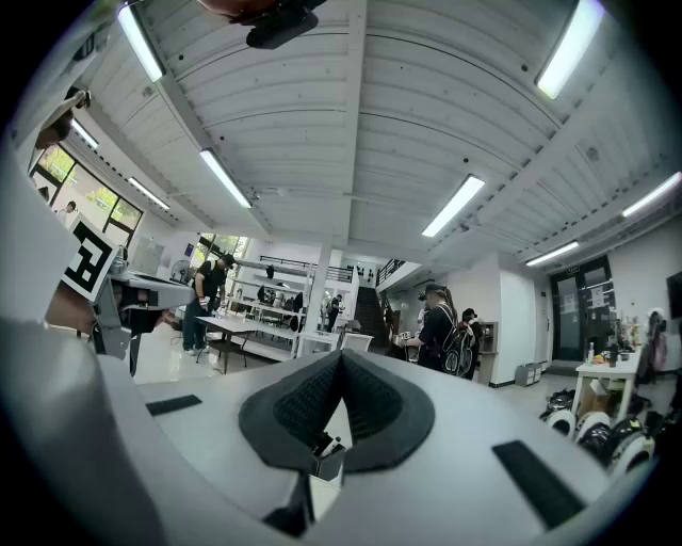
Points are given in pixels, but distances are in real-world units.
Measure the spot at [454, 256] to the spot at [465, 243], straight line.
approximately 0.66 m
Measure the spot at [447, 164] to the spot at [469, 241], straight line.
approximately 2.02 m
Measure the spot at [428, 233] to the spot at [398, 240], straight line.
approximately 1.25 m
